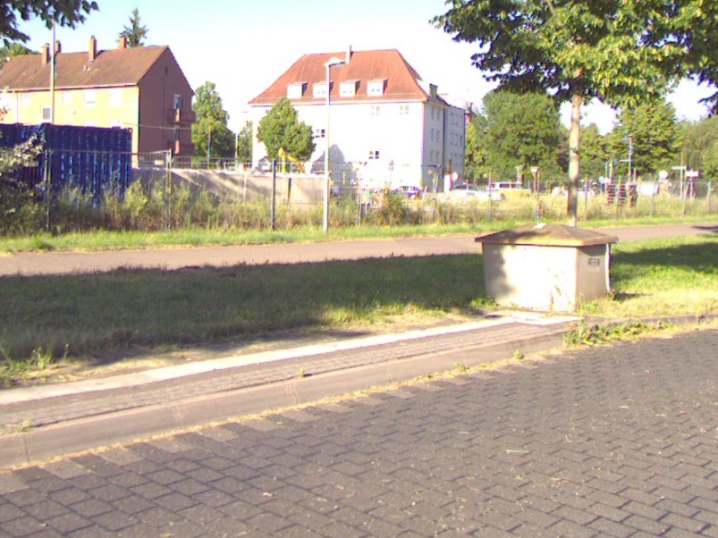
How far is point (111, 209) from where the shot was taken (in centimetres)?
1960

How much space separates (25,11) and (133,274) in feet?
22.0

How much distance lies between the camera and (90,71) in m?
75.2

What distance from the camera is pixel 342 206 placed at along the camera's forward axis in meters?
25.7

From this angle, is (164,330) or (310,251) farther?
(310,251)

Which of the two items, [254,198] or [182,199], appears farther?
[254,198]

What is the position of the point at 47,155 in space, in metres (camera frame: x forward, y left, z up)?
(18.70, 6.86, 2.39)

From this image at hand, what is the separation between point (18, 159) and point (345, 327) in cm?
1170

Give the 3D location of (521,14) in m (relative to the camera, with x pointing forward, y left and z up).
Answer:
(12.75, -2.21, 3.42)

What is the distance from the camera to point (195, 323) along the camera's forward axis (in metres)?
7.66

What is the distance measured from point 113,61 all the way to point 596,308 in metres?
72.4

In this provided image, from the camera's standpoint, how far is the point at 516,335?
8.08 meters

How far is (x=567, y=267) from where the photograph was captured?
1024 centimetres

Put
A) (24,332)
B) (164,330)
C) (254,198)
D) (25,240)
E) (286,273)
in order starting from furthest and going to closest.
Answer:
1. (254,198)
2. (25,240)
3. (286,273)
4. (164,330)
5. (24,332)

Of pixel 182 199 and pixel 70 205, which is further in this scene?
pixel 182 199

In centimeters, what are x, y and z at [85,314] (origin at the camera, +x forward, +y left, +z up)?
(835, 265, -44)

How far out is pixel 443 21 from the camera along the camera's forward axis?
42.0ft

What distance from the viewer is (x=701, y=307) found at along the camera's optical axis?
10566mm

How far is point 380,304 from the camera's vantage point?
950cm

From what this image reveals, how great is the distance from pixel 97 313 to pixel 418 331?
300 cm

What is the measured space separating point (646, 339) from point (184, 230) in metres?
13.3

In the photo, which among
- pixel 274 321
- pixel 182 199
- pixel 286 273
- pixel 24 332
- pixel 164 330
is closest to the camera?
pixel 24 332

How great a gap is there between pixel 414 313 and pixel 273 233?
1228 cm
